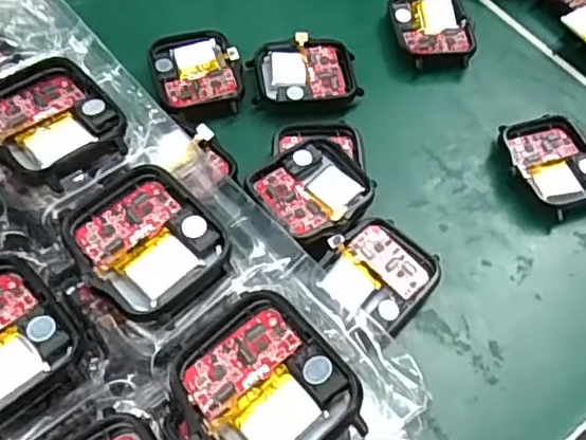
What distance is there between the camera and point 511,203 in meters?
0.26

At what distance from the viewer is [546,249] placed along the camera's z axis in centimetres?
25.1

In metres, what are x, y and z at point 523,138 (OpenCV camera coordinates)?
(0.099, -0.035, 0.268)

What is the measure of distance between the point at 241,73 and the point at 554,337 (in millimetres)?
169

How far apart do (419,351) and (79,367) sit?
4.74 inches

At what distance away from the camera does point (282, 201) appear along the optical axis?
234 millimetres

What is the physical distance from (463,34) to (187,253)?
18.9cm

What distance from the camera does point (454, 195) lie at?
262 mm

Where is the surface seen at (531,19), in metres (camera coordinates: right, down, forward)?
(0.121, -0.102, 0.318)

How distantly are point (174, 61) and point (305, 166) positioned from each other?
0.08 m

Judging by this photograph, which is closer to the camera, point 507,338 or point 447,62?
point 507,338

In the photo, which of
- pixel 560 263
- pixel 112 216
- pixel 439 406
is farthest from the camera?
pixel 560 263

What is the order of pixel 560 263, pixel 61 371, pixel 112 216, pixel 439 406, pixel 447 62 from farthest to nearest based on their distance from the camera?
pixel 447 62, pixel 560 263, pixel 439 406, pixel 112 216, pixel 61 371

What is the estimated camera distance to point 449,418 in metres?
0.21

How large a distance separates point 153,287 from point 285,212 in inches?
2.74

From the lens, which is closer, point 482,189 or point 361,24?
point 482,189

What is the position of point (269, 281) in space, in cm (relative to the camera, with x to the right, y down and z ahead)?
(-0.7, 1.8, 18.2)

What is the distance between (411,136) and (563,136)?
0.210 ft

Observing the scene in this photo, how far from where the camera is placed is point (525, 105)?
290 mm

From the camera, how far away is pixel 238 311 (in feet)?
0.55

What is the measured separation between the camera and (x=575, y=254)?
0.25 m

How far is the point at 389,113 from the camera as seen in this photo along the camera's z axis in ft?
0.93
